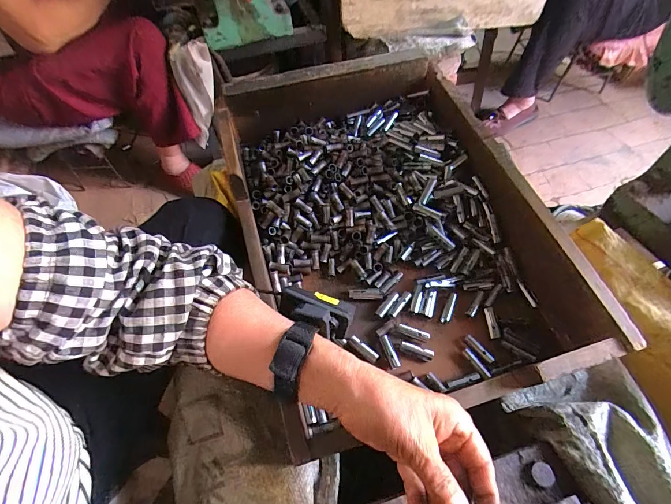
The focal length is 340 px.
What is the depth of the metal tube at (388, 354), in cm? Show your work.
Edge pixels: (382, 335), (397, 368)
Real size ≈ 4.2 cm
Size in pixels = √((397 − 382)² + (368 − 335)²) = 36 px
Distance from the camera = focal length × real size ÷ size in pixels = 340 × 4.2 ÷ 36 = 39.7 cm
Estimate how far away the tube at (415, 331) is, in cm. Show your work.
Edge pixels: (397, 327), (430, 338)
Real size ≈ 4.0 cm
Size in pixels = √((430 − 397)² + (338 − 327)²) = 35 px
Distance from the camera = focal length × real size ÷ size in pixels = 340 × 4.0 ÷ 35 = 38.9 cm
